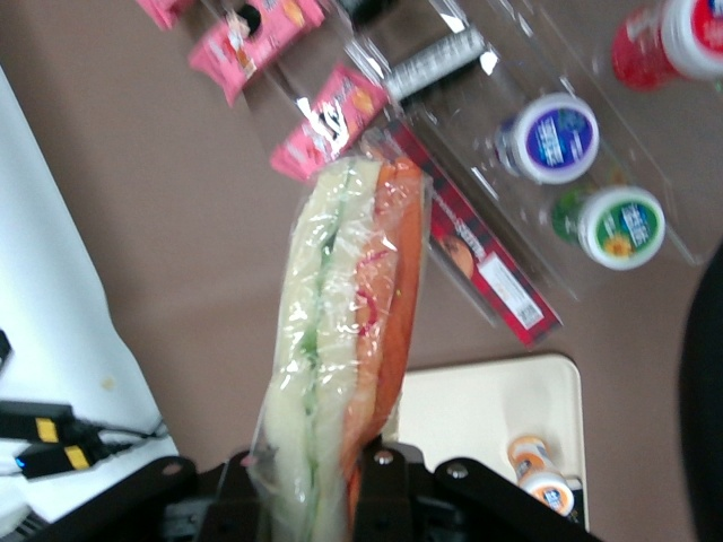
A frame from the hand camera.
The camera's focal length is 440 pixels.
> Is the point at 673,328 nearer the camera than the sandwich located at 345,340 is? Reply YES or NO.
NO
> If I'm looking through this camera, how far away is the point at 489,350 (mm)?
The camera is 521mm from the point at 489,350.
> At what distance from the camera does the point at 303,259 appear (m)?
The camera is 0.157m from the point at 303,259.
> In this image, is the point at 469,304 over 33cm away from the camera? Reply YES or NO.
YES
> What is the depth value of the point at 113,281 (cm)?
It's 53.6cm away.
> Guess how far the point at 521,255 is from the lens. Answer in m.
Approximately 0.479m.
